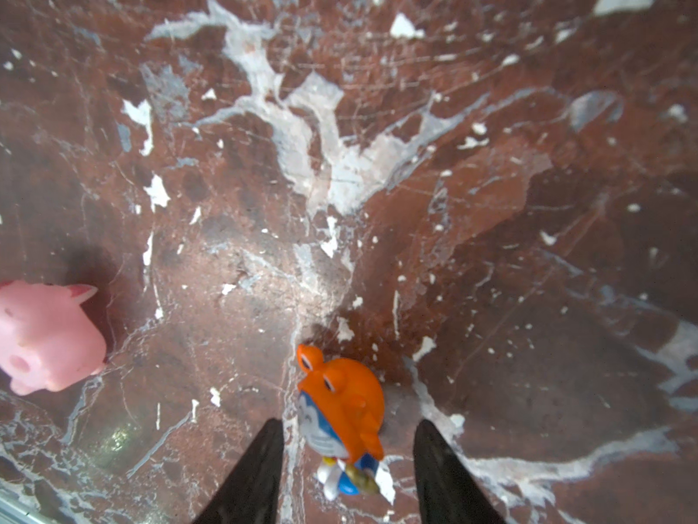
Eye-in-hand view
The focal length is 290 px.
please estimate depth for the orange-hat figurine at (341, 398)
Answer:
around 0.090 meters
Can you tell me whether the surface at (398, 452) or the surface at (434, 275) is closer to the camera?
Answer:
the surface at (434, 275)
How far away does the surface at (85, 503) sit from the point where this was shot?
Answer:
around 0.168 meters
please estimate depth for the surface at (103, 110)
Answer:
around 0.102 meters
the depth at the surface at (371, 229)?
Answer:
around 0.095 meters
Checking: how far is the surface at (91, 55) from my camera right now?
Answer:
around 0.097 meters
